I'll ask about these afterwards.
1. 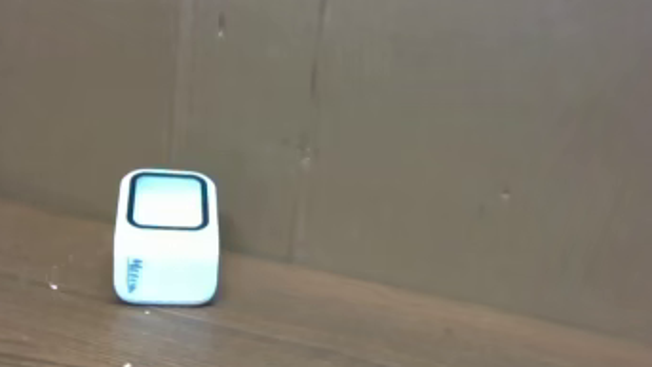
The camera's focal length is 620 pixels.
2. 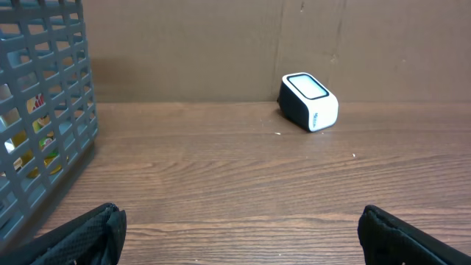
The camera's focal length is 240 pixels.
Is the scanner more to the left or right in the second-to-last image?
Left
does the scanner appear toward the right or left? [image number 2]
Right
